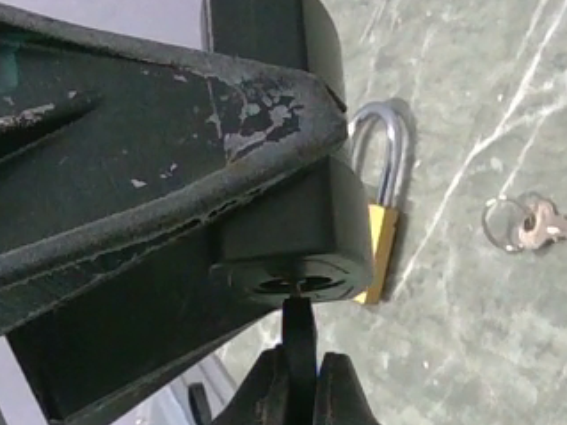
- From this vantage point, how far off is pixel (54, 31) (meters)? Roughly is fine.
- 0.12 m
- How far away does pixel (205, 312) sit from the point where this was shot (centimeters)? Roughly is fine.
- 17 cm
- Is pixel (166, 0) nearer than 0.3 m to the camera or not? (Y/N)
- N
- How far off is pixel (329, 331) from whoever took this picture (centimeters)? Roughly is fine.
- 44 cm
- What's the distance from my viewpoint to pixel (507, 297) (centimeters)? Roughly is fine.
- 31 cm
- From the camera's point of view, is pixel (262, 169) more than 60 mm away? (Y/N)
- Y
